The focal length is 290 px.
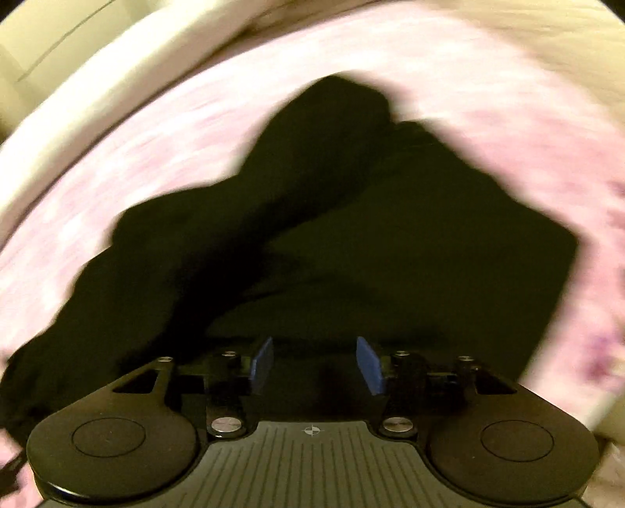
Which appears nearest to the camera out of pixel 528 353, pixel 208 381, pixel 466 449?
pixel 466 449

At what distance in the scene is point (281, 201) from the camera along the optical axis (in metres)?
0.283

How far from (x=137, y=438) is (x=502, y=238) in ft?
1.017

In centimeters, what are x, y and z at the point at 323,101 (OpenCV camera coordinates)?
(2.5, -21.6, 33.0)

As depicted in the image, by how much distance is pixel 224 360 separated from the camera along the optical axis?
3.56 inches

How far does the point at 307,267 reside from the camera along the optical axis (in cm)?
26.3

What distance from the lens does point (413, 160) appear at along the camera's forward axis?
0.289 m

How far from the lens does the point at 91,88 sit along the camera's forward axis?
40.4 centimetres

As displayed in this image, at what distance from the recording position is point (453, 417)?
56 mm

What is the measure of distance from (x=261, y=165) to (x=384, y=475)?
311 mm

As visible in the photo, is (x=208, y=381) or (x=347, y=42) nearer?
(x=208, y=381)

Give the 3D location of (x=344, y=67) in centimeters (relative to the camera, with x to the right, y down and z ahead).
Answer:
(6.4, -31.5, 37.0)

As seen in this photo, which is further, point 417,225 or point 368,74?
point 368,74

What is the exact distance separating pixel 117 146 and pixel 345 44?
0.461m

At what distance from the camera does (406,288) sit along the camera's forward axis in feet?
0.796

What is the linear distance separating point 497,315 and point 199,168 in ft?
1.271

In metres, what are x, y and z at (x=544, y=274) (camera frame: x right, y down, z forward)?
(0.242, 0.005, 0.218)

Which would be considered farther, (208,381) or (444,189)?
(444,189)

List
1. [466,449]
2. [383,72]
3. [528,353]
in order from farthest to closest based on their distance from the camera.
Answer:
1. [383,72]
2. [528,353]
3. [466,449]

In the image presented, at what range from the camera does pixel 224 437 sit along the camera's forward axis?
0.178ft

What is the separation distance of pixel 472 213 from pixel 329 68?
0.311m

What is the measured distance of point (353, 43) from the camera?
39.6 cm

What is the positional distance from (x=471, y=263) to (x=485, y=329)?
62 mm
